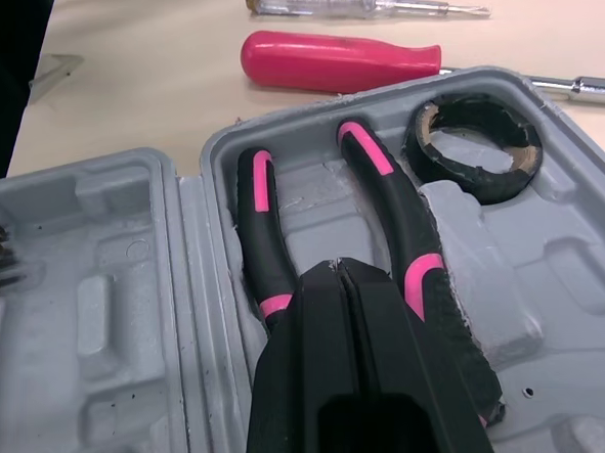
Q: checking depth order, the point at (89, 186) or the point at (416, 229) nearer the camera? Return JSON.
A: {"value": "point at (416, 229)"}
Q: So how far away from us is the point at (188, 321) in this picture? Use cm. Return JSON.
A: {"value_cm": 10.5}
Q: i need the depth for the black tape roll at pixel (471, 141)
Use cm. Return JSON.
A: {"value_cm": 14.8}
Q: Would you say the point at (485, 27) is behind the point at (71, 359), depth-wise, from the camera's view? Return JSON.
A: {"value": true}
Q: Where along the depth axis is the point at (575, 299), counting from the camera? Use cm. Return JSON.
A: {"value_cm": 10.9}
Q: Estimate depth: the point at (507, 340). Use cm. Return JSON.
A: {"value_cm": 10.2}
